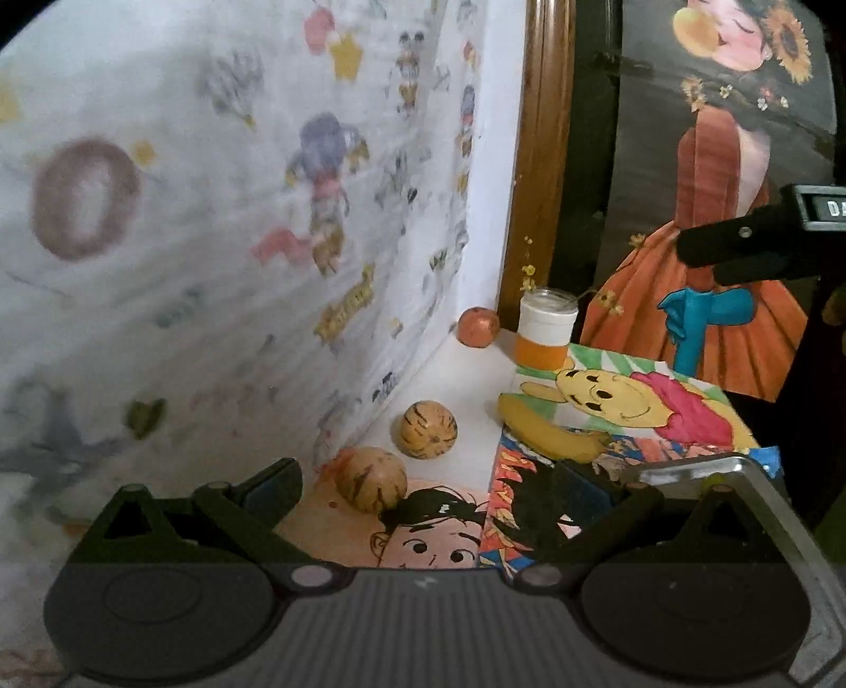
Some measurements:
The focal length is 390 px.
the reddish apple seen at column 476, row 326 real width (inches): 2.5
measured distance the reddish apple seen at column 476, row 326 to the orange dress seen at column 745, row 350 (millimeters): 690
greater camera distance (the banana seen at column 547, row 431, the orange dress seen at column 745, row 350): orange dress
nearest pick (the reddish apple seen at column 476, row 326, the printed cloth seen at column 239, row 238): printed cloth
